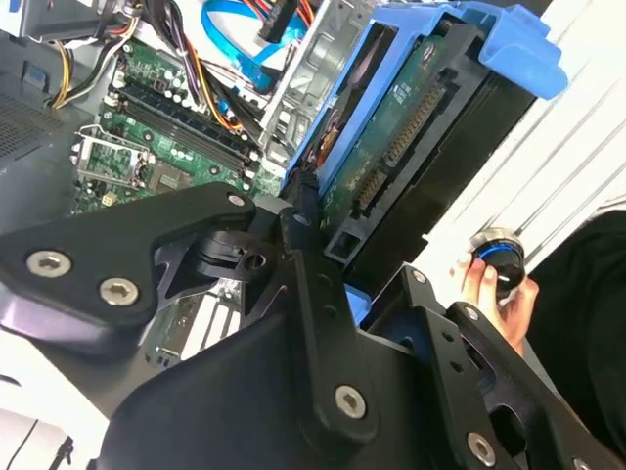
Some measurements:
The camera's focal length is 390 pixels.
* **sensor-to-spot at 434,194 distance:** 0.110 m
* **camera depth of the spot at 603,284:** 0.630 m
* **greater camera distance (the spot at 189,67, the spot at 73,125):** The spot at 73,125
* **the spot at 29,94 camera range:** 0.381 m
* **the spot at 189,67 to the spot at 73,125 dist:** 0.149 m
